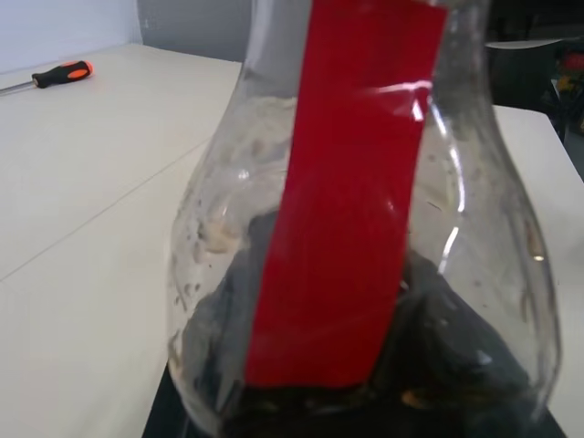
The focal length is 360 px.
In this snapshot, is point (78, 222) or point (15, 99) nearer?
point (78, 222)

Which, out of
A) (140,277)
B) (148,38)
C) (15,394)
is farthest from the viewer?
(148,38)

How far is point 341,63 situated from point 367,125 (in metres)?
0.014

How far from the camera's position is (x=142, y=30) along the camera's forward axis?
0.820 metres

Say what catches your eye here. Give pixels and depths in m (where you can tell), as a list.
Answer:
- bottle (366, 229): 0.068 m
- dark drink (455, 366)

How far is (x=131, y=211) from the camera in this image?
0.974 ft

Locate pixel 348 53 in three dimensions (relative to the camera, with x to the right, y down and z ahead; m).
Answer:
(0.011, -0.033, 0.072)

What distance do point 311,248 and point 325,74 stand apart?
1.38 inches

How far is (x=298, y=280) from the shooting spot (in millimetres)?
68

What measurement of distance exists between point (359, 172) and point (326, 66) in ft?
0.076

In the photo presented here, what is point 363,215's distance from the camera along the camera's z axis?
68 mm

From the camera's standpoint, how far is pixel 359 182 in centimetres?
6.9

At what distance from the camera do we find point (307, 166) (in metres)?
0.070

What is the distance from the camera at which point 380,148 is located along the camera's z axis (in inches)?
2.73

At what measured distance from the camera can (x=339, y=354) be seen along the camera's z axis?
6.7 centimetres

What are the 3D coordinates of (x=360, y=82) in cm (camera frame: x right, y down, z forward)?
(1.3, -2.7, 7.2)

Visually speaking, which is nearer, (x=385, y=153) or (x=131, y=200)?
(x=385, y=153)

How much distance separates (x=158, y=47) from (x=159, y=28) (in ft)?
0.134
